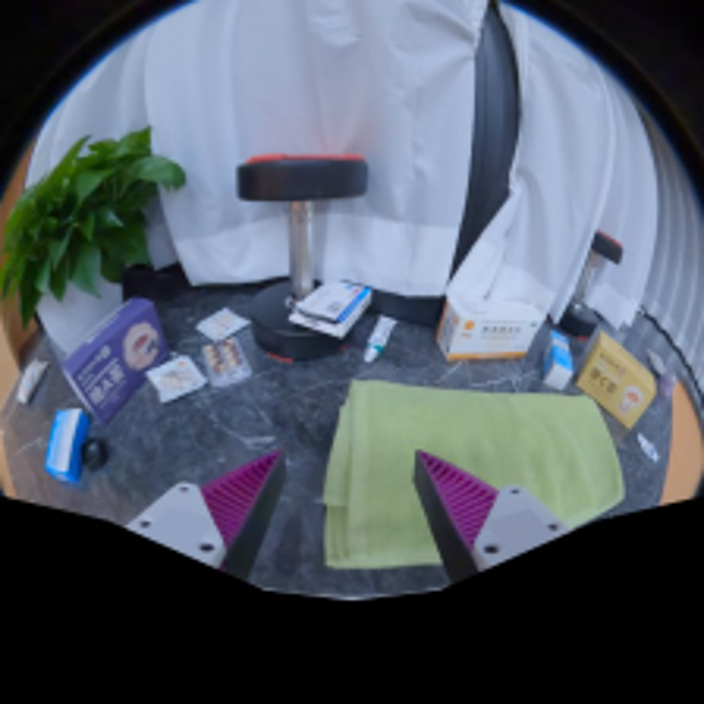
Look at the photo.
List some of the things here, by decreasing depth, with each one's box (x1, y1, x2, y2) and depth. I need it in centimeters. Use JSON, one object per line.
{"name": "white tube", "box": [365, 317, 396, 361], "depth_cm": 44.8}
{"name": "white orange medicine box", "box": [437, 299, 544, 361], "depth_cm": 37.2}
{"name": "pill blister pack", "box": [201, 336, 251, 387], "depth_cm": 36.1}
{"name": "blue white box", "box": [544, 330, 575, 390], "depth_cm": 35.7}
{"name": "green towel", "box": [324, 380, 622, 569], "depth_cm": 24.9}
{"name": "black round stool", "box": [239, 154, 368, 361], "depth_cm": 22.5}

